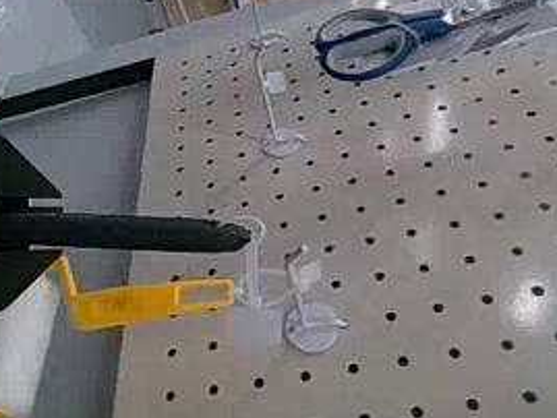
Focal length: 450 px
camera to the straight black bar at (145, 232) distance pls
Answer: 121 mm
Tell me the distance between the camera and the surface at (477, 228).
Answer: 311 mm
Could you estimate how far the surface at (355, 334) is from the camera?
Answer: 280 mm
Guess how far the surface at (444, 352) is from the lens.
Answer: 264 mm
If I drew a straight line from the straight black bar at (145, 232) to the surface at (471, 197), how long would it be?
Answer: 268 mm
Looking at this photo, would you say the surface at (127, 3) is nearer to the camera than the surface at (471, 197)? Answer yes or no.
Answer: no
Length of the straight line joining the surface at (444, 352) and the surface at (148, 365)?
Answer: 187 mm
